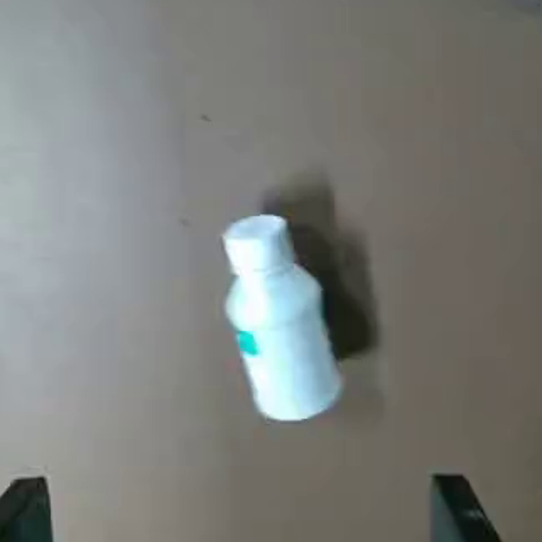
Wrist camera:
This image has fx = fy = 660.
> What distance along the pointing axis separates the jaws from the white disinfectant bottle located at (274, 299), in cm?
Approx. 16.5 centimeters.
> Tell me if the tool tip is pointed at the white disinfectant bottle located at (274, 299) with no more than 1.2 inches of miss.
yes
